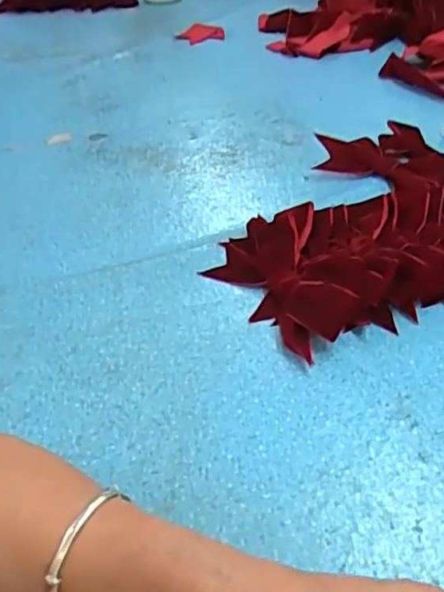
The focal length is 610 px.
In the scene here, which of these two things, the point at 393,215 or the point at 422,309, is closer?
the point at 422,309

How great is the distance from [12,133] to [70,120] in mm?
73

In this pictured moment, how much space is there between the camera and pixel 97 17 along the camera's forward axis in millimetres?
987

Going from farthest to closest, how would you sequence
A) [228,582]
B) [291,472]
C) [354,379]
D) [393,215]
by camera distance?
[393,215], [354,379], [291,472], [228,582]

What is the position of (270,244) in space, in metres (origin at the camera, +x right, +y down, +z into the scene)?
(0.041, -0.044, 0.502)

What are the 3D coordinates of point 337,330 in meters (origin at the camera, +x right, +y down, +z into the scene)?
(0.083, 0.024, 0.434)

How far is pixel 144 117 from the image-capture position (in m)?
0.721

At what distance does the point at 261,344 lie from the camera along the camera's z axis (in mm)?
455

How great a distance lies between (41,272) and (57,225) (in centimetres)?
6.1

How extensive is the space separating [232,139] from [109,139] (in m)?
0.140

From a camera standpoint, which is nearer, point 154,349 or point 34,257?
point 154,349

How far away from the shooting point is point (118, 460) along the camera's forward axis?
398 mm

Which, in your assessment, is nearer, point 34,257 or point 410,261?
point 410,261

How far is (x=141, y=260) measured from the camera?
53.1 cm

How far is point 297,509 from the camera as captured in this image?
1.192 ft

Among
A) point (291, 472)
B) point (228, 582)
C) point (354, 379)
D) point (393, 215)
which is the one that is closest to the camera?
point (228, 582)

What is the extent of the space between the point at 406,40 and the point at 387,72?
109 mm

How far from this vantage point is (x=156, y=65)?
839 millimetres

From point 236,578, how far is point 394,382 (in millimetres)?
214

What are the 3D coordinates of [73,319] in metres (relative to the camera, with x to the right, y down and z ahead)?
(-0.116, 0.018, 0.488)

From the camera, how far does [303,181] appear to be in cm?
61.0

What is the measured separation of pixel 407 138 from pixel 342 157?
80mm

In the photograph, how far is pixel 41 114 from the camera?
740mm
